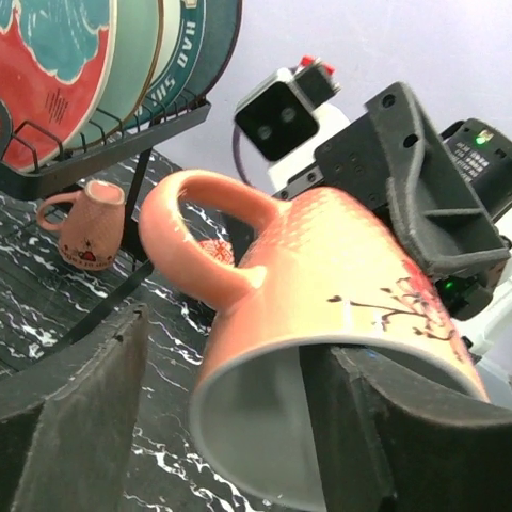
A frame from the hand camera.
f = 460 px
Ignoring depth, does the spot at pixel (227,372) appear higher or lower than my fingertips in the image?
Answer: In the image, the spot at pixel (227,372) appears lower than the fingertips.
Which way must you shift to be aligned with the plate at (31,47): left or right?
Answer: Left, judging by the image.
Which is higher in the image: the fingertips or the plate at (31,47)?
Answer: The plate at (31,47) is higher in the image.
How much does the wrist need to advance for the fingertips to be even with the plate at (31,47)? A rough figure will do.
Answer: Estimated 17 centimetres.
